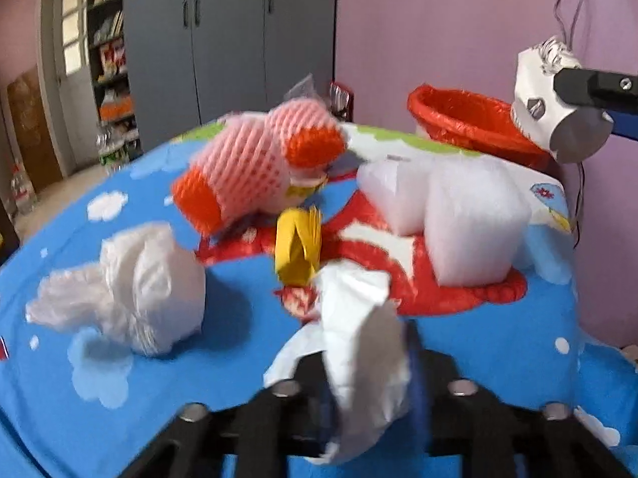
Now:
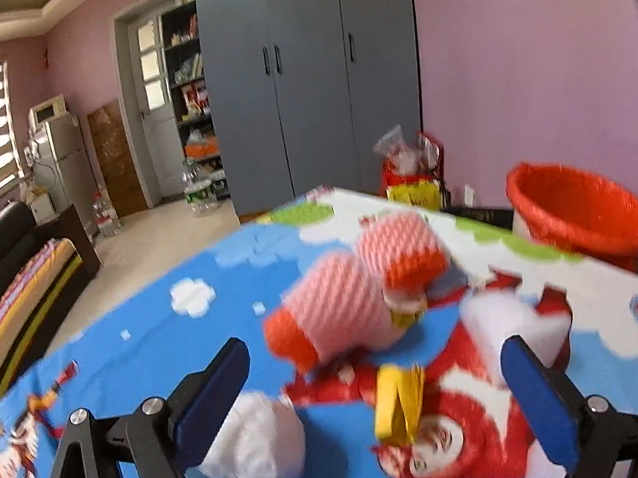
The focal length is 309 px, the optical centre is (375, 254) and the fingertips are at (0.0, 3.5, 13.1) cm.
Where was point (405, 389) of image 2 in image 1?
[303, 224]
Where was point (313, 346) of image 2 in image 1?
[216, 198]
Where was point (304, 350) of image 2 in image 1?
[208, 203]
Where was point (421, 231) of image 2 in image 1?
[321, 114]
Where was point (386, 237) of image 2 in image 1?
[288, 116]
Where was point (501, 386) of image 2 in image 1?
[402, 235]
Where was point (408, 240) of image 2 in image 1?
[309, 117]
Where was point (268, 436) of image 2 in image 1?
[165, 249]
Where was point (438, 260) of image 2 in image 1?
[336, 138]
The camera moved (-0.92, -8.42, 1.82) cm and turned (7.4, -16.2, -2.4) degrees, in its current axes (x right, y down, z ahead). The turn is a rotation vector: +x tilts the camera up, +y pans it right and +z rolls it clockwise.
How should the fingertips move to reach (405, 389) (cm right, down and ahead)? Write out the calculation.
In image 1: (303, 224)
Lens distortion: too large to triangulate
Depth by eye ≈ 19.0 cm
Right of the camera ≈ 2.0 cm
Down from the camera ≈ 9.0 cm
From the fingertips = (right, down, depth) - fingertips = (2.0, 9.0, 19.0) - (0.0, 3.5, 13.1) = (2.0, 5.5, 5.9) cm
Between the fingers? no
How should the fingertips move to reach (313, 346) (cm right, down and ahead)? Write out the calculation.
In image 1: (216, 198)
Lens distortion: too large to triangulate
Depth by eye ≈ 21.5 cm
Right of the camera ≈ -4.5 cm
Down from the camera ≈ 6.7 cm
From the fingertips = (right, down, depth) - fingertips = (-4.5, 6.7, 21.5) - (0.0, 3.5, 13.1) = (-4.5, 3.2, 8.4) cm
Between the fingers? no
